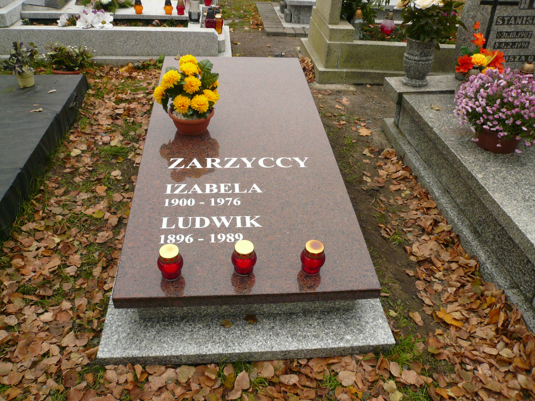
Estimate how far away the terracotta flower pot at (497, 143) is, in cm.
222.7
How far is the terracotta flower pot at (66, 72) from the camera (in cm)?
346.0
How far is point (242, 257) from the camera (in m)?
1.456
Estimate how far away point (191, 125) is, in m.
2.164
